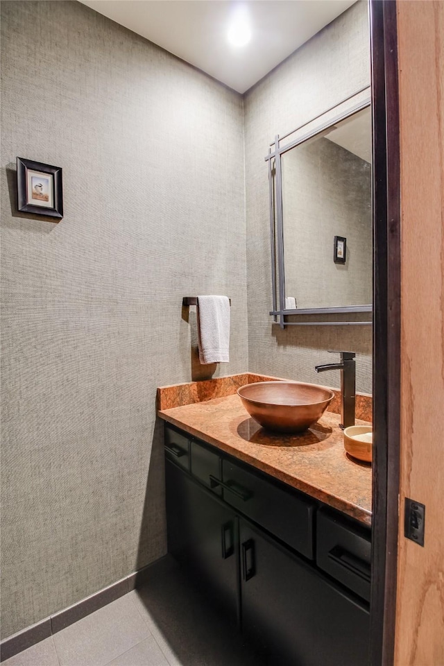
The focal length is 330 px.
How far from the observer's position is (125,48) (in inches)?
58.1

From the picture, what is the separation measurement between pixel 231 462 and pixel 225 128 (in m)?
1.74

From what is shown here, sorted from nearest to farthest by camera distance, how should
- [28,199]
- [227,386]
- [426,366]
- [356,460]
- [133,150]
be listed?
[426,366] → [356,460] → [28,199] → [133,150] → [227,386]

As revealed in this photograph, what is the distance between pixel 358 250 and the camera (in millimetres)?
1370

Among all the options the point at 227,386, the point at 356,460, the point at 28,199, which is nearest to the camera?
the point at 356,460

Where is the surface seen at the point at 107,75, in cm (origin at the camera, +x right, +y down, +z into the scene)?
(-50, -113, 143)

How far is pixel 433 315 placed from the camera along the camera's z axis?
0.44 meters

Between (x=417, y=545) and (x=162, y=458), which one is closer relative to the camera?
(x=417, y=545)

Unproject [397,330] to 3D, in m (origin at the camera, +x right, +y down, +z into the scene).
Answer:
(0.26, 0.00, 0.48)

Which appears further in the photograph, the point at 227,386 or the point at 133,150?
the point at 227,386

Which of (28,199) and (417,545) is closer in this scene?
(417,545)

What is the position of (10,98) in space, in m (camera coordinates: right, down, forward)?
(-0.78, -0.87, 1.21)

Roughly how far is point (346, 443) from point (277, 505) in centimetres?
29

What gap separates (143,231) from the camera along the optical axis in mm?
1537

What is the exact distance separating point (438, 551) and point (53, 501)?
4.44ft

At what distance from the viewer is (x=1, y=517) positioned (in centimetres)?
121

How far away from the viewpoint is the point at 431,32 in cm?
44

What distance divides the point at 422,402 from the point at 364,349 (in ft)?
3.15

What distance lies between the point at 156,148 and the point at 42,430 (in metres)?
1.36

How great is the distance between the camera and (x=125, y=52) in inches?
58.1

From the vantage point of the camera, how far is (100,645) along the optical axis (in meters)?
1.26

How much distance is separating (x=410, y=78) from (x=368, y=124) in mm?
1025

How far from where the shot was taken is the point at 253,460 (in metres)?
1.05
